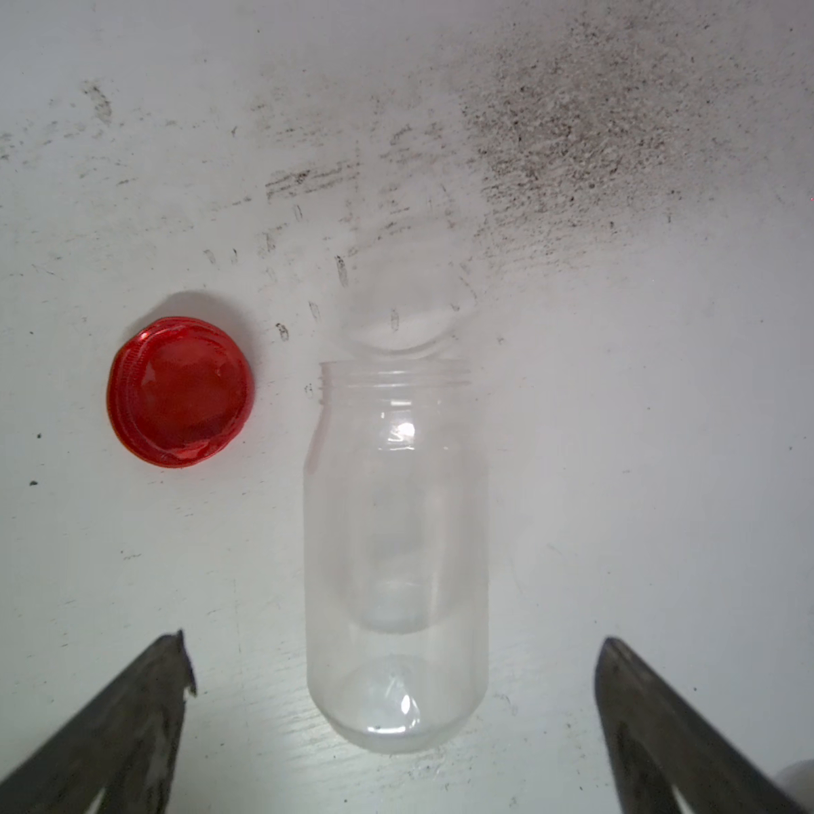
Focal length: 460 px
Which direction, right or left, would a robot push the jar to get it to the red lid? left
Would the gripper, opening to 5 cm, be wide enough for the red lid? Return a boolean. false
